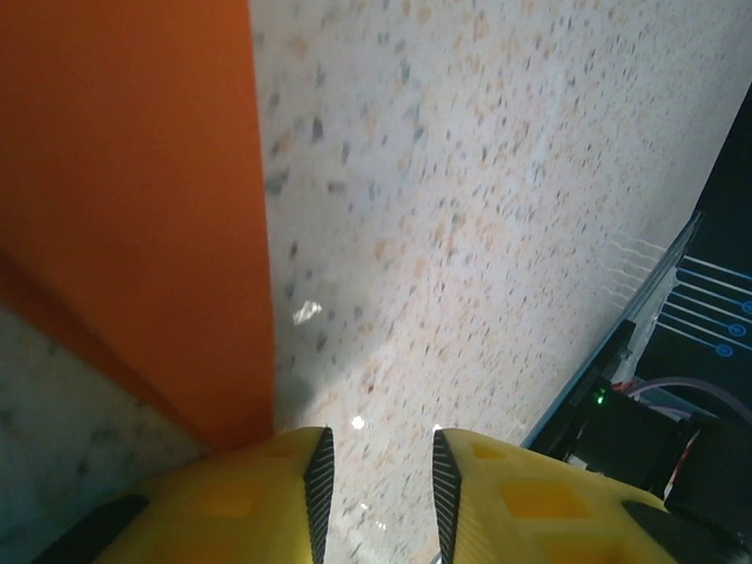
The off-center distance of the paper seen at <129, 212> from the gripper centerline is 2.8 cm left.
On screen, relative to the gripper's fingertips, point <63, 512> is lower.
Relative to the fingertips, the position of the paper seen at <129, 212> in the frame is higher.
